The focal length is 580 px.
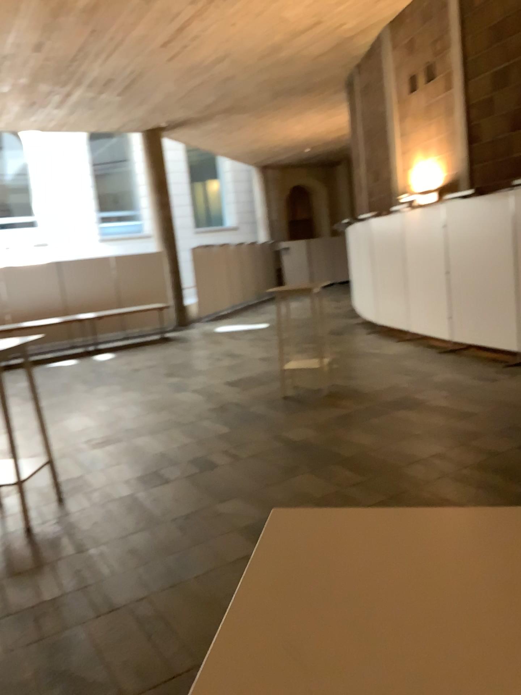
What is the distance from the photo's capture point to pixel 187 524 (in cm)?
357

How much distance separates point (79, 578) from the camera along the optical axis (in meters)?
3.05

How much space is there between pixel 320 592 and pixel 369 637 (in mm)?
96

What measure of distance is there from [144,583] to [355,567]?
98.6 inches

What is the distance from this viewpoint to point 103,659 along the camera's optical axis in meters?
2.38

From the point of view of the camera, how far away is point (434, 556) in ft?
2.36

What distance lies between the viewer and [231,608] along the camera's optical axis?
25.9 inches

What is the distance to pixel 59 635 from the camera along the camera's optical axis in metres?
2.57

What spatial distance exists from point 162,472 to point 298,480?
1.07 metres

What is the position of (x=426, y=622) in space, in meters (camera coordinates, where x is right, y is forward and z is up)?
(0.17, 0.60, -0.29)

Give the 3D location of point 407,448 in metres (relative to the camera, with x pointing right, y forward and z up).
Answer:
(1.09, 4.30, -0.80)

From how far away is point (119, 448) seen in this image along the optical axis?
16.3ft

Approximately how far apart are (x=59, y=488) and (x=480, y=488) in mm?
2880

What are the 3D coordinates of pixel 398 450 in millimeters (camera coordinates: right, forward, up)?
(1023, 4273, -811)

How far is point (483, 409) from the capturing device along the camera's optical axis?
4875mm

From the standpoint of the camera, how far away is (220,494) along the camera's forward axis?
3953 mm
